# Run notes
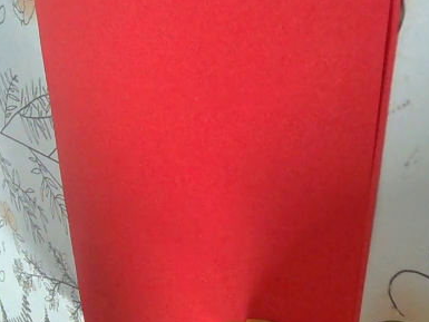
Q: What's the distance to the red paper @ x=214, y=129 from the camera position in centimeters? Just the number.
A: 8.5
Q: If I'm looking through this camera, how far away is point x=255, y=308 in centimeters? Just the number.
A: 8.9
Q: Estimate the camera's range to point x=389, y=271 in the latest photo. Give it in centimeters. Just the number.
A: 6.5
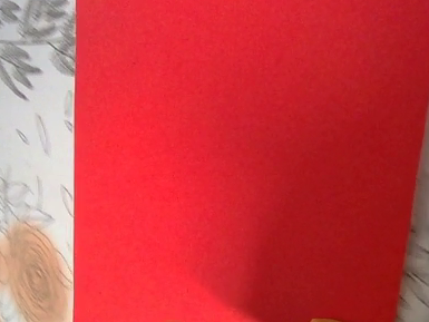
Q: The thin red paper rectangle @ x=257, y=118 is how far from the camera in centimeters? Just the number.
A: 9.4
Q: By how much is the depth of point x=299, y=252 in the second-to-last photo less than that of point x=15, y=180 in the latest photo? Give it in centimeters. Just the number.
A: 9.1
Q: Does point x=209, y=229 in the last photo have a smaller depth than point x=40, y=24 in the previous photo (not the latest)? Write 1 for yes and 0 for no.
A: 1
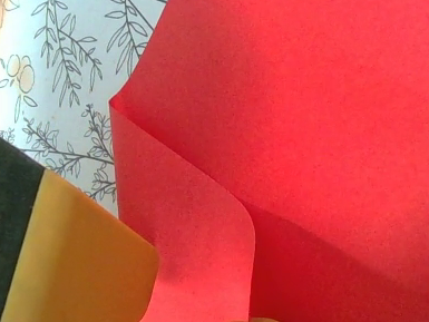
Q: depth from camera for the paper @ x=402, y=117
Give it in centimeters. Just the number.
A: 8.0
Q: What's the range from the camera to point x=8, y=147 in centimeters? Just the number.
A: 6.4
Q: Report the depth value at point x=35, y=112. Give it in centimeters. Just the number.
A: 15.2
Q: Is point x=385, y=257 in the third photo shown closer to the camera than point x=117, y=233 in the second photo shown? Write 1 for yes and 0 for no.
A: 1
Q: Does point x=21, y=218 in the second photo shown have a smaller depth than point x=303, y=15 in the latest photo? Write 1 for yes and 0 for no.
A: 0
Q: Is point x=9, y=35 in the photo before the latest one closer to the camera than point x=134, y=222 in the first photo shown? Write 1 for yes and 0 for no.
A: 0
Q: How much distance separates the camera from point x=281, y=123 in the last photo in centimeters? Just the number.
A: 9.5
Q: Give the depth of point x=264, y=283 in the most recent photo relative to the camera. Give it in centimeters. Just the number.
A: 9.3
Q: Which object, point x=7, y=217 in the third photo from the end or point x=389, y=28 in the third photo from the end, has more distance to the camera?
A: point x=7, y=217 in the third photo from the end
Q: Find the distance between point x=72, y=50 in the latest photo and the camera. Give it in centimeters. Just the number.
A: 14.3
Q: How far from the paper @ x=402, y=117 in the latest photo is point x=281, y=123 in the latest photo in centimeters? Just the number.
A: 2.5
